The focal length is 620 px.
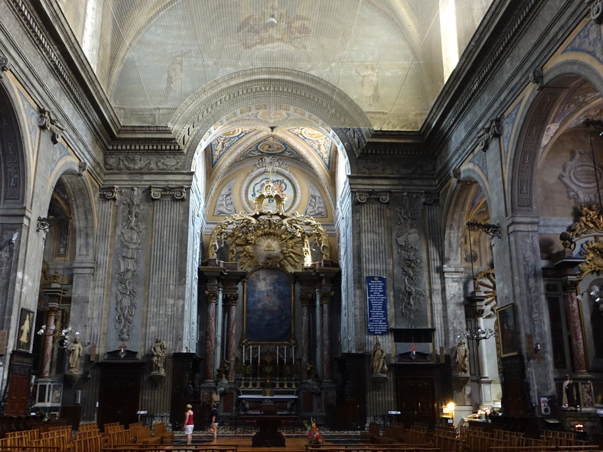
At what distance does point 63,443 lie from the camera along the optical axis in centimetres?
1019

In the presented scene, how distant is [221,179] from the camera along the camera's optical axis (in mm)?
29774

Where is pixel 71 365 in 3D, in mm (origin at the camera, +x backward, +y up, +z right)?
(-18200, -4125, -6801)

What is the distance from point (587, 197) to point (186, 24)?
13.2m

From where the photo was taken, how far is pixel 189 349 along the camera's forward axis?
68.5 ft

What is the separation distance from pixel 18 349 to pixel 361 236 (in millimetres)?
11322

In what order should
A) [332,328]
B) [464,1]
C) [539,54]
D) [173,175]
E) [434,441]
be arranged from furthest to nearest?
[332,328] > [173,175] > [464,1] > [539,54] > [434,441]

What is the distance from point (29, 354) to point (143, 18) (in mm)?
11291

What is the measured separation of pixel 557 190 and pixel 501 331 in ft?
13.6

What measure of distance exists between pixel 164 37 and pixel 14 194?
337 inches

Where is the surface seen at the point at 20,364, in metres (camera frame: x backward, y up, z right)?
(-13.72, -3.10, -6.26)

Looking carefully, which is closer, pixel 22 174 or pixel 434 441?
pixel 434 441

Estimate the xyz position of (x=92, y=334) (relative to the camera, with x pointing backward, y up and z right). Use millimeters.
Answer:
(-19148, -3375, -6494)

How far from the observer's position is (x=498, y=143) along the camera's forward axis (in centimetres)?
1528

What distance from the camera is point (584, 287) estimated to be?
1537 cm

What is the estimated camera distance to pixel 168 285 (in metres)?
20.0

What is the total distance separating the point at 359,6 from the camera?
20425mm

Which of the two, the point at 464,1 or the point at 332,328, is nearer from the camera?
the point at 464,1

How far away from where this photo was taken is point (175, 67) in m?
21.4

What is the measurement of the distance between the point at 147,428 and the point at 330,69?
43.6ft

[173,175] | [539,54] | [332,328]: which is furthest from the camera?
[332,328]

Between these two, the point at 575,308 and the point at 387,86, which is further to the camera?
the point at 387,86

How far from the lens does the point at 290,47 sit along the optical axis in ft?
69.5
